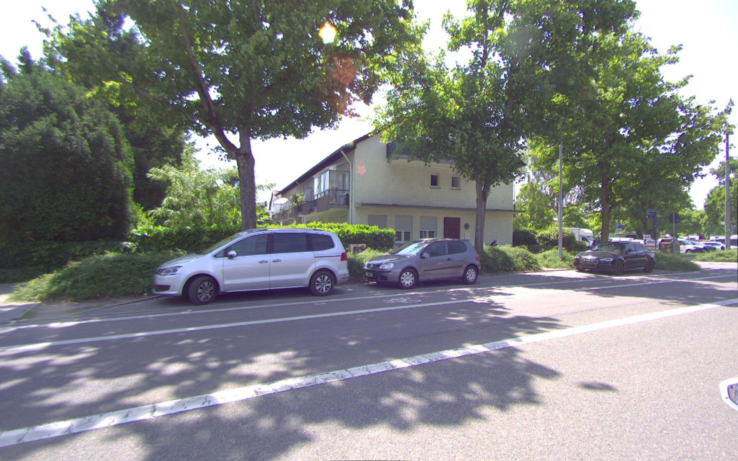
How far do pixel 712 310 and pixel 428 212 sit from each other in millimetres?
17662

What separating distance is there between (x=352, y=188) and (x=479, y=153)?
9.45 meters

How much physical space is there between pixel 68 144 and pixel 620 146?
2301 cm

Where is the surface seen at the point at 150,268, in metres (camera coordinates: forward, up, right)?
(10.14, -0.90, -5.93)

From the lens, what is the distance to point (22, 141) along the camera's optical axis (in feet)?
35.8

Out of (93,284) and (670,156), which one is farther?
(670,156)

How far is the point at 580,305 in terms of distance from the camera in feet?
25.9

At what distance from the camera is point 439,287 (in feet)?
36.1

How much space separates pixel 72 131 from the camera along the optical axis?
12217 mm

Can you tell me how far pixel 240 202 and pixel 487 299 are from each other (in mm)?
7907

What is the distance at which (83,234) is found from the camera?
12.9 metres

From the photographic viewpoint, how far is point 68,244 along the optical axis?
12.4 meters

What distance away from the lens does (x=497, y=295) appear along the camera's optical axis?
937 cm

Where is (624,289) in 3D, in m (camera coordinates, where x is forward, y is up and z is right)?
(10.62, -1.51, 7.09)

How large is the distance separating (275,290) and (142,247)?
6.45 m

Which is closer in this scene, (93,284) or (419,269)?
(93,284)

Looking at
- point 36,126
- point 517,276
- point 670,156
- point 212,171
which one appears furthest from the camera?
point 670,156

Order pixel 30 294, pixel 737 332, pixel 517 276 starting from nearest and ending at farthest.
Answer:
pixel 737 332 → pixel 30 294 → pixel 517 276

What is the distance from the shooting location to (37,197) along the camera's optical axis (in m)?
11.7

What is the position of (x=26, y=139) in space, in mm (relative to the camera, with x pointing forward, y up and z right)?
(10788, 2564, -9847)

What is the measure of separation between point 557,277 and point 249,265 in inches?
449

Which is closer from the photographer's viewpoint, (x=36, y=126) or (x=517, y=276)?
(x=36, y=126)

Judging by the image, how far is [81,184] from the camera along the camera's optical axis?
40.3 ft
